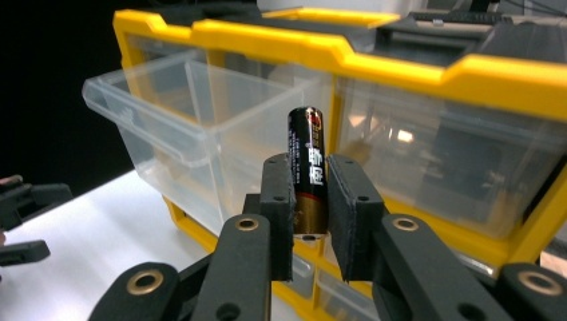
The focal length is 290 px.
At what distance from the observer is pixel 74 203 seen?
0.519 metres

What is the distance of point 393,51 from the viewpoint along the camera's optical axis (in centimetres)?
17.9

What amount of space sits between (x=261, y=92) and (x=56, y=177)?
133.6cm

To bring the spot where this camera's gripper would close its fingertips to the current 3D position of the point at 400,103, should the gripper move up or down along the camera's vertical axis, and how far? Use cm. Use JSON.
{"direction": "up", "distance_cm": 3.7}

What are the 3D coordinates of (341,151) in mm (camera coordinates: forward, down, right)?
(211, -6, 43)

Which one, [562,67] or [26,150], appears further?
[26,150]

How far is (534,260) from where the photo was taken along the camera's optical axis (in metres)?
0.151

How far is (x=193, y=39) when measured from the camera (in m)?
0.233

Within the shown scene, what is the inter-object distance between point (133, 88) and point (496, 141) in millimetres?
224

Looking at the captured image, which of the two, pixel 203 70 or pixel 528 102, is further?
pixel 203 70

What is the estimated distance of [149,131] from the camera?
141 millimetres

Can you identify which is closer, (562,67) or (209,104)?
(562,67)

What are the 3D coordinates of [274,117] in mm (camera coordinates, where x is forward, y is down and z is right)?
(153, -23, -4)

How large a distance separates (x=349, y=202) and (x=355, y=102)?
120 mm

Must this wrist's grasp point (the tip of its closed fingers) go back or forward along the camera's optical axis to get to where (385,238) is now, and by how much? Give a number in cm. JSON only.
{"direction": "back", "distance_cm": 4.6}

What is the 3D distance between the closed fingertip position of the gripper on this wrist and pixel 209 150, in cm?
4.3

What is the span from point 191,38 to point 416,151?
189 mm

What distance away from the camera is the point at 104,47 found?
3.692 ft

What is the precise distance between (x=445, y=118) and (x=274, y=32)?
11.8 centimetres

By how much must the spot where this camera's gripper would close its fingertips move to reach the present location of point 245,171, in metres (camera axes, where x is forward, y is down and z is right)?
(0.041, 0.000, -0.028)

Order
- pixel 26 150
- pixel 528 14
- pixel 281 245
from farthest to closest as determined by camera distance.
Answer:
pixel 528 14 → pixel 26 150 → pixel 281 245

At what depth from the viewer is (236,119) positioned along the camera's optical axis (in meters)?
0.132

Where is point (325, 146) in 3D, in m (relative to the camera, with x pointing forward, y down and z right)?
(0.211, -0.010, 0.031)

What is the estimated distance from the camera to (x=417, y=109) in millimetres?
153

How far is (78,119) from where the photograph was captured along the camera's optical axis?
114.6 centimetres

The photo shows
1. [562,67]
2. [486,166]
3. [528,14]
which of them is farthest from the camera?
[528,14]

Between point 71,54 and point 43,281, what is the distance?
0.966 metres
